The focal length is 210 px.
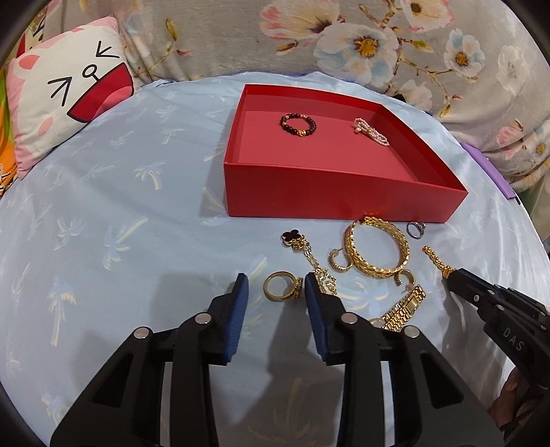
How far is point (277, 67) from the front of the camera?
436mm

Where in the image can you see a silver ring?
(416, 229)

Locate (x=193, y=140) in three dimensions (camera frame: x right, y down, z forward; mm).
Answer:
(-104, -106, 241)

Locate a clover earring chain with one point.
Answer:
(305, 250)

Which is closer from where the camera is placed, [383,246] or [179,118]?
[383,246]

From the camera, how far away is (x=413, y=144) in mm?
240

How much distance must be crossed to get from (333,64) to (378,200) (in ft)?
1.545

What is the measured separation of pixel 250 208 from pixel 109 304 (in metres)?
0.127

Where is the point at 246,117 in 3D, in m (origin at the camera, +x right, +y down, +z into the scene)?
(-0.043, -0.163, 0.295)

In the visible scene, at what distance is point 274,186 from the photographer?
0.142 metres

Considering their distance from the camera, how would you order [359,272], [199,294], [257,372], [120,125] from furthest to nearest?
[120,125], [359,272], [199,294], [257,372]

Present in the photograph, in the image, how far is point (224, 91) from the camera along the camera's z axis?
0.365 meters

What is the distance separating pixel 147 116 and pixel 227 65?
27.4 cm

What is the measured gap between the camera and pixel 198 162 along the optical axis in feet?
0.686

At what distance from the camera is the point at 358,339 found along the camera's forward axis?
0.208 feet

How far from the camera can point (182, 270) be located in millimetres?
130

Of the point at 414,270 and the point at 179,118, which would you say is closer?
the point at 414,270

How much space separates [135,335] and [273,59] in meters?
0.578

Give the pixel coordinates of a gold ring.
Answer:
(282,292)

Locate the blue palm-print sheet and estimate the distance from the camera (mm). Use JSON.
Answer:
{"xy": [102, 206], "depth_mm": 155}

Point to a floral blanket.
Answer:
(343,37)

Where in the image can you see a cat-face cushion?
(65,92)

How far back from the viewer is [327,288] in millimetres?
133
